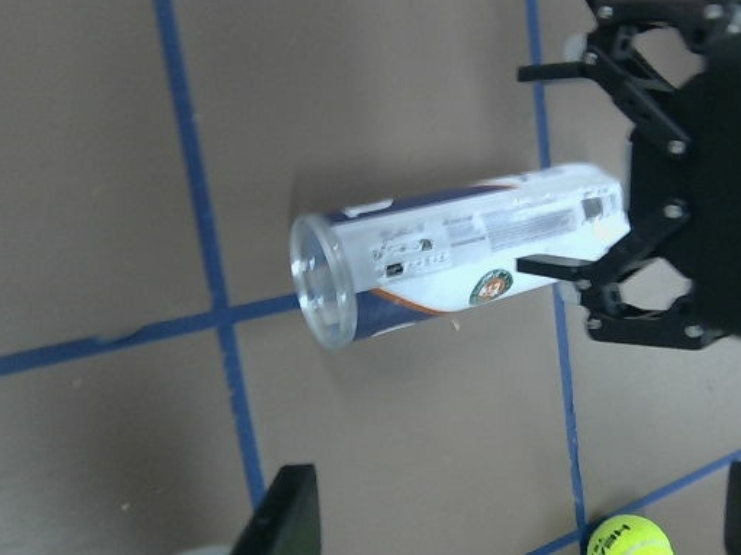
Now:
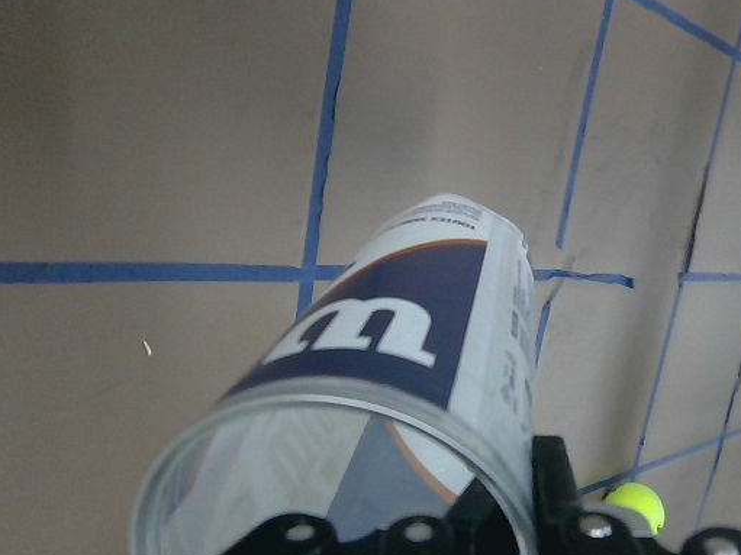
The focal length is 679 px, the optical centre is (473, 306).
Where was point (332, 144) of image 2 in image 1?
[550, 140]
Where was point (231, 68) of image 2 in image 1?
[467, 107]
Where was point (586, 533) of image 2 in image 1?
on the gripper
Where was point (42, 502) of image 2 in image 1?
[423, 454]
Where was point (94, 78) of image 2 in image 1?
[388, 143]
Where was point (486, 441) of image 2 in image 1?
moved
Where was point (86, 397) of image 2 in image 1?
[433, 372]
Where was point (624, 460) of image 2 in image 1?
out of view
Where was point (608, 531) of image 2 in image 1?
on the gripper
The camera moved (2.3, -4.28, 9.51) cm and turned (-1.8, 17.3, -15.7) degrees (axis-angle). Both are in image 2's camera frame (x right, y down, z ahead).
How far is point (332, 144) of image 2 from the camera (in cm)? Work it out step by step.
Same point in image 1: (550, 140)
Lens distortion: small
Corrected for the turn = (550, 140) rotated by (1.8, -17.3, 15.7) degrees = (391, 116)
Parallax in x = 391 - 332 = 59 px
Pixels from centre = 391 - 473 = -82 px
Depth = (focal length × move right - pixels from centre × move ahead) / parallax = (679 × 2.3 - (-82) × 9.51) / 59 = (1561.7 - (-779.82)) / 59 = 2341.52 / 59 = 39.7 cm
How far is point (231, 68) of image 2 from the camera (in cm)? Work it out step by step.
Same point in image 1: (467, 107)
Lens distortion: small
Corrected for the turn = (467, 107) rotated by (1.8, -17.3, 15.7) degrees = (318, 53)
Parallax in x = 318 - 231 = 87 px
Pixels from centre = 318 - 473 = -155 px
Depth = (focal length × move right - pixels from centre × move ahead) / parallax = (679 × 2.3 - (-155) × 9.51) / 87 = (1561.7 - (-1474.05)) / 87 = 3035.75 / 87 = 34.9 cm
